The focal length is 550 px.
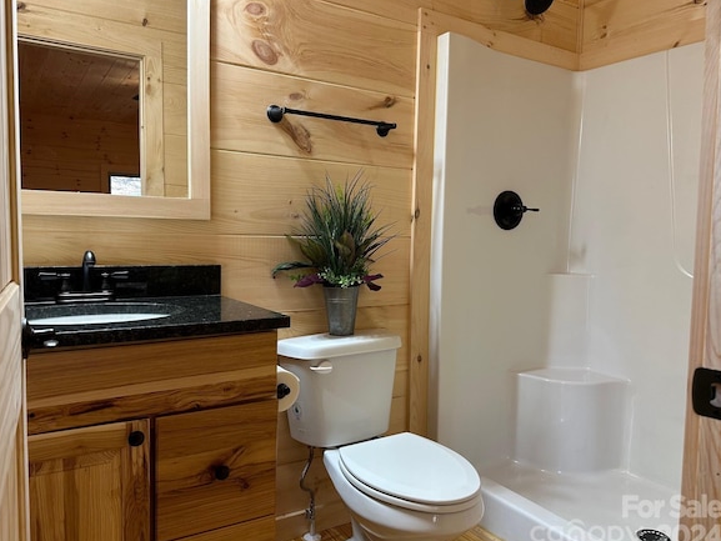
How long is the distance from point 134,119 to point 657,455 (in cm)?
230

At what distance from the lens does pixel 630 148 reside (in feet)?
7.69

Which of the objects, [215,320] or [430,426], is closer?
[215,320]

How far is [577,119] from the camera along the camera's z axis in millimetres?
2531

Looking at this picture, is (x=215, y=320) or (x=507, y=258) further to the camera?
(x=507, y=258)

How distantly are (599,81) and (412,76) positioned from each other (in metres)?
0.94

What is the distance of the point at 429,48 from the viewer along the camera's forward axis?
211 centimetres

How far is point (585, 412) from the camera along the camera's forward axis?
2.30 m

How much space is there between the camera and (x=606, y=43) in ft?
8.01

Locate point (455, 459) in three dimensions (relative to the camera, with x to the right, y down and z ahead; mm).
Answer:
(277, 552, 1610)

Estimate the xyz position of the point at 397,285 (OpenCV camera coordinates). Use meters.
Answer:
(0.14, 0.06, 2.12)

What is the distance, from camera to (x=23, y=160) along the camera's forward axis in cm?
141

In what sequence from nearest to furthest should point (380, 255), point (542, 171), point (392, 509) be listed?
point (392, 509) → point (380, 255) → point (542, 171)

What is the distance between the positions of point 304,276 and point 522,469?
130cm

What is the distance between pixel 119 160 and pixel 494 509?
5.64 ft

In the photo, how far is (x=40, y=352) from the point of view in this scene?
103 centimetres

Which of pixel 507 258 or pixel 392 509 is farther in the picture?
pixel 507 258

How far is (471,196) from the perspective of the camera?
7.28 feet

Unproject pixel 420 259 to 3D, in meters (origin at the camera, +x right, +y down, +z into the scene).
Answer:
(0.23, -0.04, 2.14)

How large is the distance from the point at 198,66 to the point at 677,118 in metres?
1.83

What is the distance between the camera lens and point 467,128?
2.18 meters

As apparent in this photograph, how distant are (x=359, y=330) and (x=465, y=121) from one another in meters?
0.93

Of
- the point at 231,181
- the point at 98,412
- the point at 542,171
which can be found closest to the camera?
the point at 98,412
